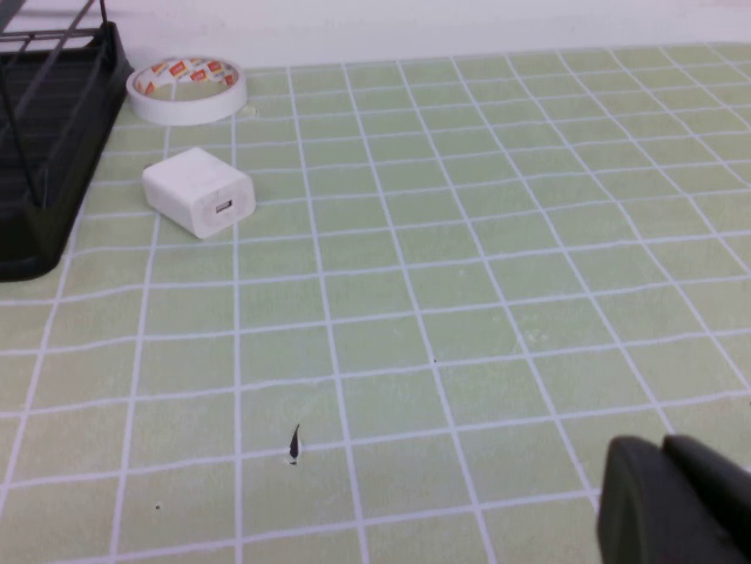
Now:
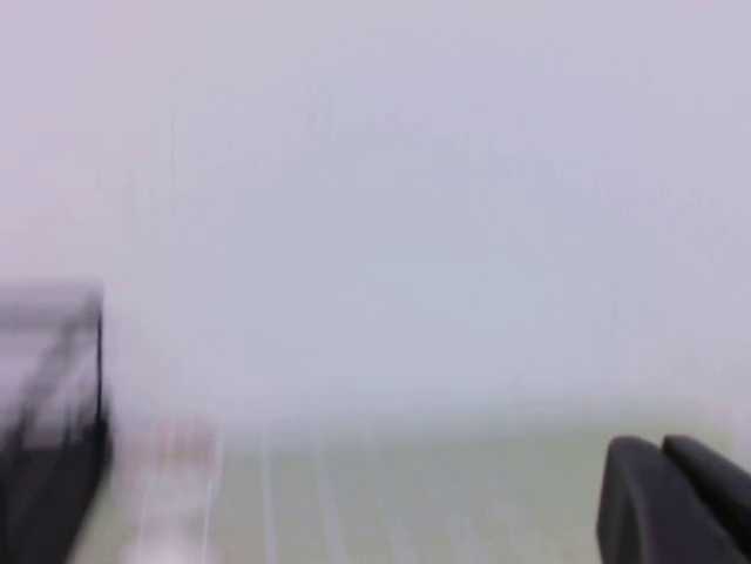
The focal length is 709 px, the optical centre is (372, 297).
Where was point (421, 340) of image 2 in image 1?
out of view
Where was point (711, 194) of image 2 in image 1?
out of view
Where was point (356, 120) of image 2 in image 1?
out of view
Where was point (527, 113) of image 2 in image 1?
out of view
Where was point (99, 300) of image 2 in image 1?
out of view
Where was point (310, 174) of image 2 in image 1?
out of view
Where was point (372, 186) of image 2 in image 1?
out of view
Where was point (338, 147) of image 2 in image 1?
out of view
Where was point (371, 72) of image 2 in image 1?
out of view
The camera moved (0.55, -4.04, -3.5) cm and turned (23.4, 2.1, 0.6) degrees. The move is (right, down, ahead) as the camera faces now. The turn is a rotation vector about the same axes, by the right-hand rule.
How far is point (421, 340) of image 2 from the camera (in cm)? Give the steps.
In image 1: out of view, so can't triangulate
Depth by eye ≈ 71.0 cm
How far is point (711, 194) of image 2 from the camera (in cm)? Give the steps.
In image 1: out of view, so can't triangulate
Depth by eye ≈ 69.9 cm
